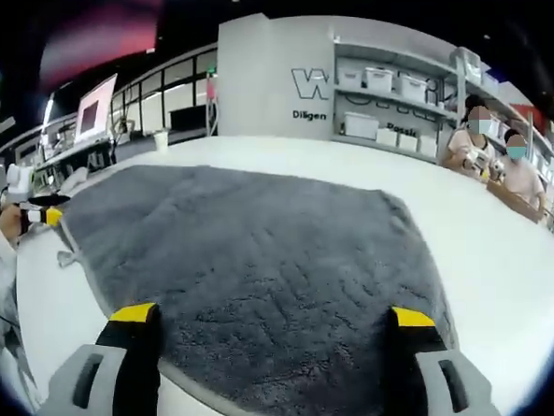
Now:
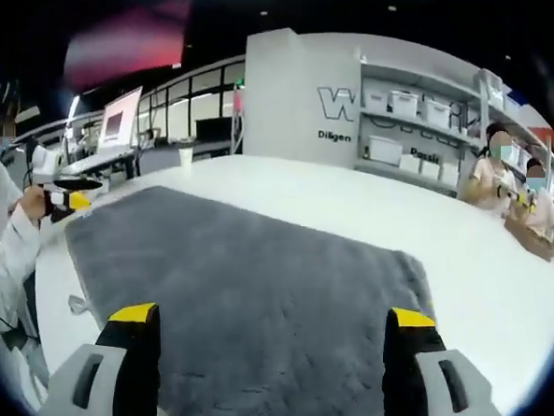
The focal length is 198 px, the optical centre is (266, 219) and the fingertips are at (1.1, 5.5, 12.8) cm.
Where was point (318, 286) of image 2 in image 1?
[302, 216]
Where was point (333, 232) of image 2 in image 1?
[313, 178]
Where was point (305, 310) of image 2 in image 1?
[290, 232]
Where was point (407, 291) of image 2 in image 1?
[391, 216]
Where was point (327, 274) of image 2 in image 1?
[311, 207]
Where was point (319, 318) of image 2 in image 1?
[306, 237]
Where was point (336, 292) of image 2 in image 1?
[321, 218]
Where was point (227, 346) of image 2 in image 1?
[214, 259]
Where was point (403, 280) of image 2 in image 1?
[386, 209]
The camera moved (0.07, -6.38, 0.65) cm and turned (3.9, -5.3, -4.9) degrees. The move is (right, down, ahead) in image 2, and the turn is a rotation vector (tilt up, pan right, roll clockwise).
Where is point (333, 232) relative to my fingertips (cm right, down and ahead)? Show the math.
Same point in image 1: (313, 178)
Lens distortion: small
Corrected for the turn = (313, 178) rotated by (-3.9, 5.3, 4.9) degrees = (335, 196)
Parallax in y = 196 - 232 = -36 px
Pixels from centre = 196 - 219 = -23 px
Depth = (focal length × move down - pixels from centre × move ahead) / parallax = (198 × (-6.38) - (-23) × 0.65) / (-36) = (-1263.24 - (-14.95)) / (-36) = -1248.29 / (-36) = 34.7 cm
Right of the camera ≈ 12.0 cm
Down from the camera ≈ 2.2 cm
From the fingertips = (right, down, depth) - fingertips = (12.0, 2.2, 34.7) - (1.1, 5.5, 12.8) = (10.9, -3.3, 21.9) cm
Between the fingers? no
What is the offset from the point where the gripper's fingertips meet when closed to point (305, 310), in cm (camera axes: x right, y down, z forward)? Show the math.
Same point in image 1: (290, 232)
Lens distortion: too large to triangulate
Depth by eye ≈ 18.1 cm
Right of the camera ≈ 3.8 cm
Down from the camera ≈ 9.1 cm
From the fingertips = (right, down, depth) - fingertips = (3.8, 9.1, 18.1) - (1.1, 5.5, 12.8) = (2.7, 3.6, 5.3) cm
Between the fingers? no
